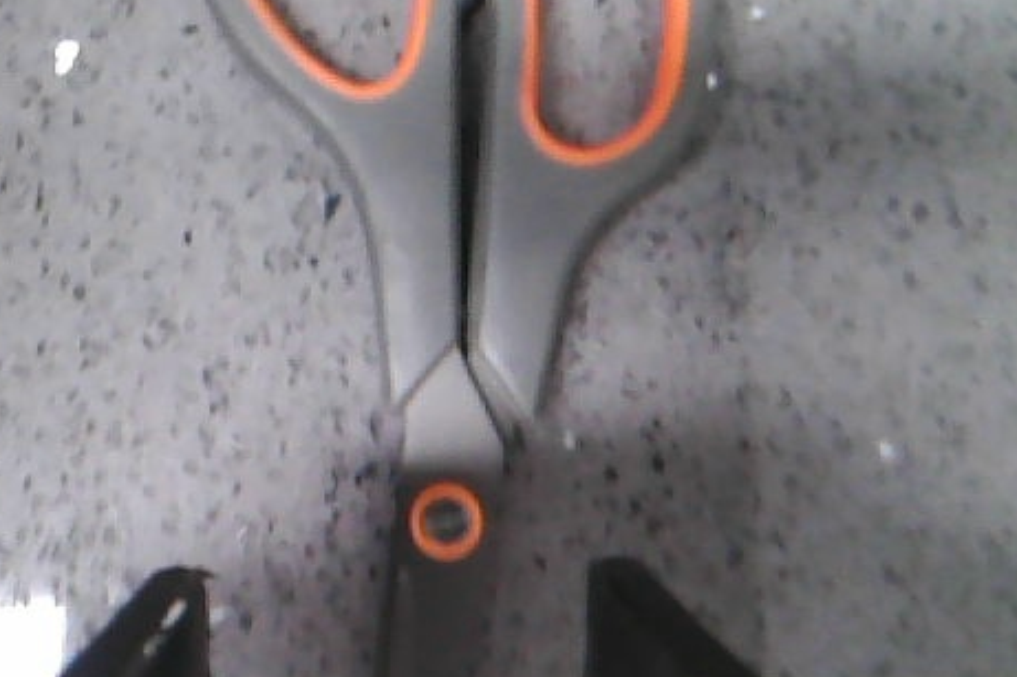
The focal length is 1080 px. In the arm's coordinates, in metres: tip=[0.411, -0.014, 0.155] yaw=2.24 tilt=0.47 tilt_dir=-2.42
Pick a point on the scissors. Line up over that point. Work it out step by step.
Scissors: at (466, 336)
Where the gripper would land: (409, 599)
Error right in the image ≈ 0.009 m
Error up in the image ≈ 0.037 m
Image right, in the arm's axes = (cos(yaw), sin(yaw)) = (cos(2.24), sin(2.24)) = (-0.620, 0.784)
Image up, in the arm's axes = (-sin(yaw), cos(yaw)) = (-0.784, -0.620)
Move = error right × image right + error up × image up = 0.009 × (-0.620, 0.784) + 0.037 × (-0.784, -0.620) = (-0.035, -0.016) m
Goal = tip + move = (0.411, -0.014) + (-0.035, -0.016) = (0.376, -0.030) m
Length of the move = √((-0.035)² + (-0.016)²) = 0.038 m
Lined up to begin with (within 0.02 m)? 0.038 ≥ 0.02, so no
